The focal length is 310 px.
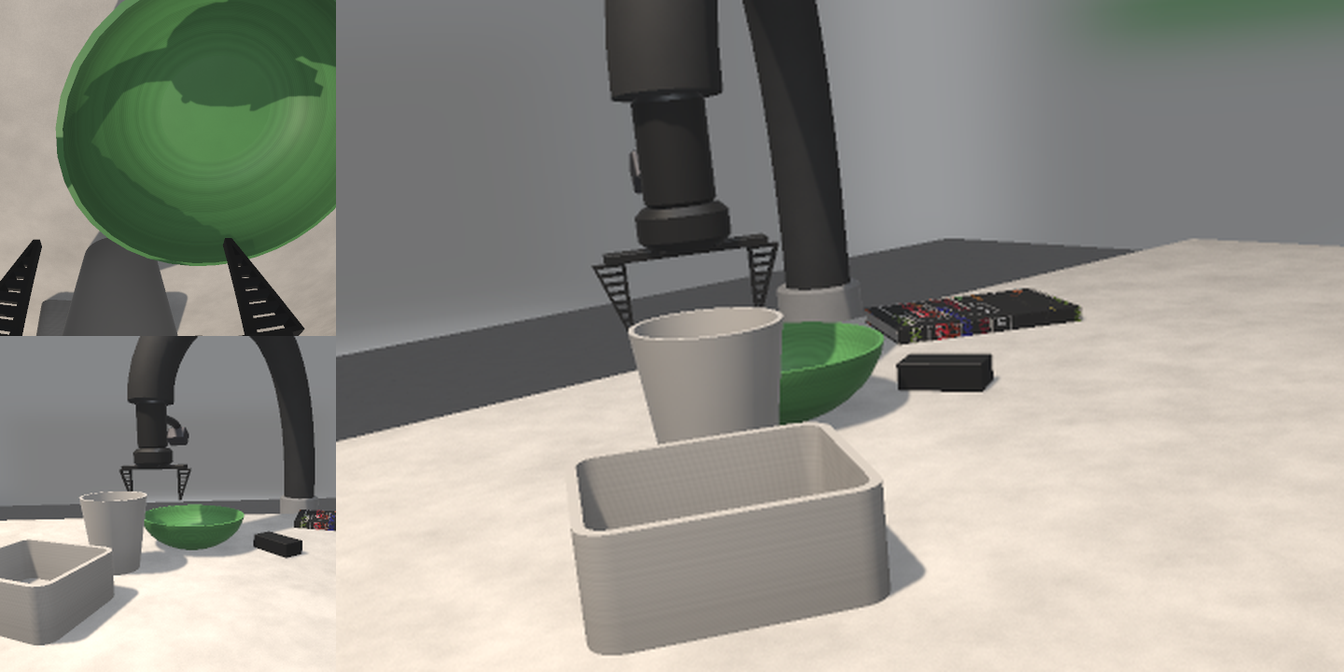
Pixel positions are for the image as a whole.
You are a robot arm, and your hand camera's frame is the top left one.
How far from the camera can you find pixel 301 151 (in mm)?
184

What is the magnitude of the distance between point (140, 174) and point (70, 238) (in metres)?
0.090

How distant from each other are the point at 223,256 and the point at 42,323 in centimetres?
19.5

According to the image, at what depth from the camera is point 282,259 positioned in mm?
276

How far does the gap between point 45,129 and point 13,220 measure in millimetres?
86

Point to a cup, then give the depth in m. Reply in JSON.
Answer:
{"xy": [119, 295], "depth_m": 0.180}

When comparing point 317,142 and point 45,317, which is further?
point 45,317

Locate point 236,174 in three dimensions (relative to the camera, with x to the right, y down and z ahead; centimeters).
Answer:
(4.5, 0.5, 20.0)

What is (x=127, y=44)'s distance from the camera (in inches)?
5.12

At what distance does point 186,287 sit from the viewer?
283mm

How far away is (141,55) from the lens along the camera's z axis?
0.143 meters

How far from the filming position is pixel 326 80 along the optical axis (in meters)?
0.153

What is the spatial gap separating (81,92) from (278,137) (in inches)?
4.90

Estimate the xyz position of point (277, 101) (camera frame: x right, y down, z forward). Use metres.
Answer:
(0.066, -0.039, 0.174)

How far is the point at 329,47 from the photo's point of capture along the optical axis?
135mm

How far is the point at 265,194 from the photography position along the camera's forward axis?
0.197 metres

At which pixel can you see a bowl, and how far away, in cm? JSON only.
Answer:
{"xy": [218, 123], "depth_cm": 17.9}
